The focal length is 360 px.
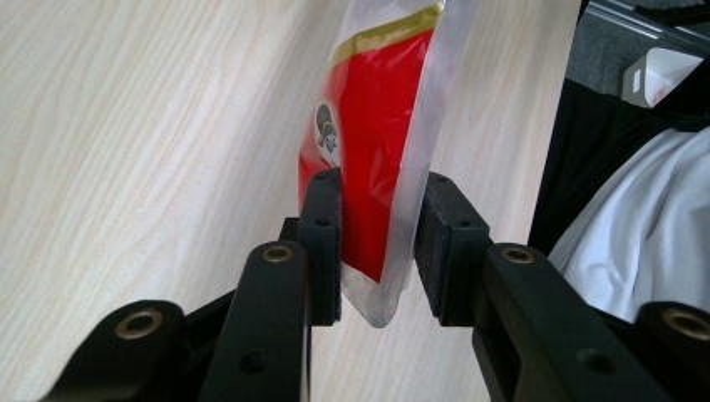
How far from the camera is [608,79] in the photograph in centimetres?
109.8

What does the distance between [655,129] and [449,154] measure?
26.3cm

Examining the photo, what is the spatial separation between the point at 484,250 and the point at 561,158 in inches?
13.68

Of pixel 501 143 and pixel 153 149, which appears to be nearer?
pixel 153 149

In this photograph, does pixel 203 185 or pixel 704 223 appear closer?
pixel 203 185

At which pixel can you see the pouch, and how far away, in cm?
(377,126), 9.0 cm

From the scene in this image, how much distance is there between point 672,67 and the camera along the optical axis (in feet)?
3.397

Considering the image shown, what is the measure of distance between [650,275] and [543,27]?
23.0 cm

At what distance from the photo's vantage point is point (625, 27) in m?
1.153

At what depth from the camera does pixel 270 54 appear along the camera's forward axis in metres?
0.289

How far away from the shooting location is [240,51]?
0.941ft

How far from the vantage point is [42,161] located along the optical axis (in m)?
0.250

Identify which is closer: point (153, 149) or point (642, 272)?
point (153, 149)

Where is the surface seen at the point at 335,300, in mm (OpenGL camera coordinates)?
(-5, -24, -89)

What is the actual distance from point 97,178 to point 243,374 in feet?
0.864

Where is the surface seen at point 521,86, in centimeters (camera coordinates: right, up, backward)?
(14.0, 9.7, -30.5)

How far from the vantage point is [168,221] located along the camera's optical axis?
0.817 ft

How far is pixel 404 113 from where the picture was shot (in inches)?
3.37
